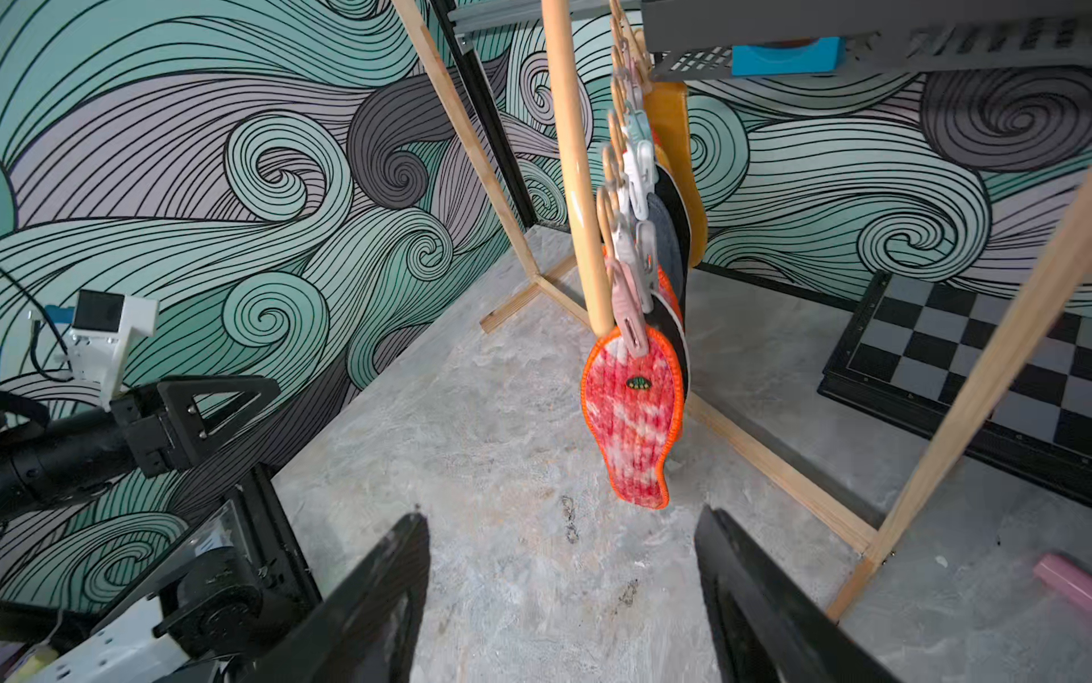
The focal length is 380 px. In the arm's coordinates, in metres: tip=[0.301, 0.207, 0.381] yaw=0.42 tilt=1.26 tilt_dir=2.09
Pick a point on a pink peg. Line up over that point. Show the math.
Pink peg: pixel (629, 330)
Spot straight below the gripper: below the image
Error right in the image: about 0.024 m
Error up in the image: about 0.143 m
Image right, in the arm's axes = (cos(yaw), sin(yaw)) = (cos(0.42), sin(0.42)) = (0.913, 0.408)
Image up, in the arm's axes = (-sin(yaw), cos(yaw)) = (-0.408, 0.913)
Move = error right * image right + error up * image up = 0.024 * (0.913, 0.408) + 0.143 * (-0.408, 0.913) = (-0.036, 0.140) m
New position = tip + move = (0.301, 0.207) + (-0.036, 0.140) = (0.265, 0.347) m
Length of the move = sqrt((-0.036)^2 + 0.140^2) = 0.145 m
Lined up to begin with (within 0.02 m)? 0.145 >= 0.02, so no
